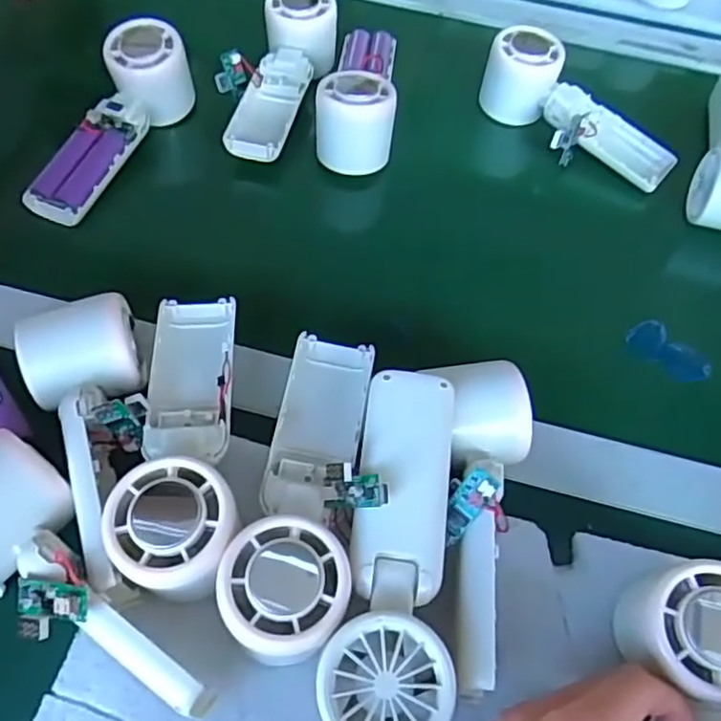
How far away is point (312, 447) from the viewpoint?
1.179 feet

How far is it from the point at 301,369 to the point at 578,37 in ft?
1.474

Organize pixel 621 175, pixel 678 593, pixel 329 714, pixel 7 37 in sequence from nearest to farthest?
1. pixel 329 714
2. pixel 678 593
3. pixel 621 175
4. pixel 7 37

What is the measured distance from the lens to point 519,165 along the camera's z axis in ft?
1.857

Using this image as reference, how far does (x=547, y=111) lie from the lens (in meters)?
0.523

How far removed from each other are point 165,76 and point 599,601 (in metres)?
0.452

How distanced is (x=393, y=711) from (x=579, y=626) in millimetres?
117

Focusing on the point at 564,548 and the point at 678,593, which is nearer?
the point at 678,593

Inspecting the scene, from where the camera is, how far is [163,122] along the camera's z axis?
20.11 inches

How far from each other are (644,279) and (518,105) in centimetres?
16.9

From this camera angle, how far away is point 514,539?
0.348m

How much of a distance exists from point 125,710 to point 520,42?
512 mm

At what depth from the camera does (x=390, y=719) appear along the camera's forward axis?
0.258 m

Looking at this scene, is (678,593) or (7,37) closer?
(678,593)

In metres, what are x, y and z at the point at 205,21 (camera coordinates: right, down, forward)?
(-0.169, -0.370, 0.726)

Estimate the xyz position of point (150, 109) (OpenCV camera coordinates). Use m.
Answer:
(-0.156, -0.187, 0.497)

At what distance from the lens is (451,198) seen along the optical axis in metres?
0.616

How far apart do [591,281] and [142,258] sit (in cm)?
36.1

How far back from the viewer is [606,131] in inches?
20.83

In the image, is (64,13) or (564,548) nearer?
(564,548)

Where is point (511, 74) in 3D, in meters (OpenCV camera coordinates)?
(0.116, -0.220, 0.513)

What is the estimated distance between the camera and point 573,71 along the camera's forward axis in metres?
0.700

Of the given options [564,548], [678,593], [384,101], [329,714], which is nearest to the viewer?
[329,714]
